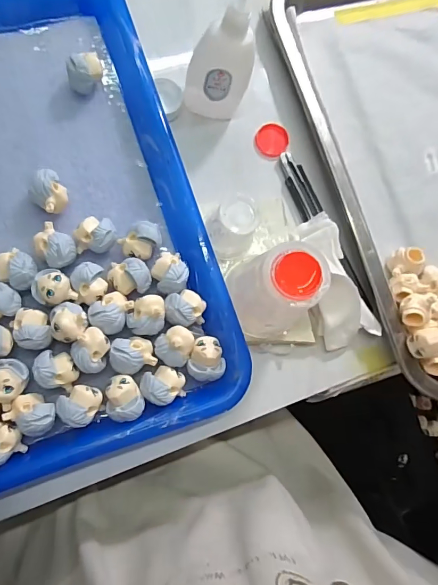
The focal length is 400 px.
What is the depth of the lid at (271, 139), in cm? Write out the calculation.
Edges: (272, 122), (272, 159)
Actual span ≈ 2.8 cm
Span in the image = 159 - 122 = 37 px
Distance = focal length * actual span / span in the image = 400 * 2.8 / 37 = 30.3 cm
